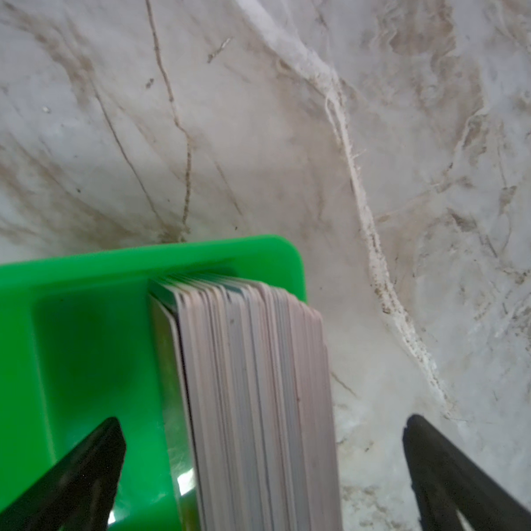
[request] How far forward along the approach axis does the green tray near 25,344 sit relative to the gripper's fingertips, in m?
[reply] 0.016 metres
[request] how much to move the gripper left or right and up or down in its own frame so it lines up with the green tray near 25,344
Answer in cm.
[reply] left by 8.2 centimetres, then up by 2.0 centimetres
